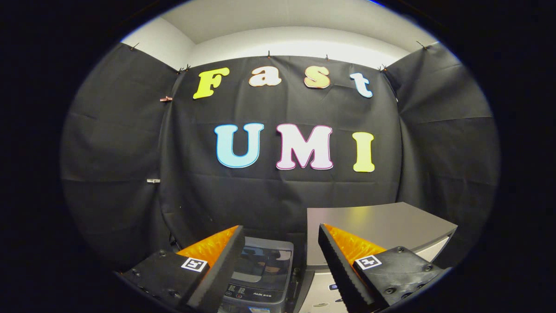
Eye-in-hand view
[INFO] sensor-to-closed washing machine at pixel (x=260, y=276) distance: 0.337 m
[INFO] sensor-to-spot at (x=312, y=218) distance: 0.388 m
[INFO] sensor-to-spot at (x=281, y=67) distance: 1.010 m
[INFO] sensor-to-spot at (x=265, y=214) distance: 0.898 m
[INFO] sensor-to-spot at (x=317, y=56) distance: 1.017 m
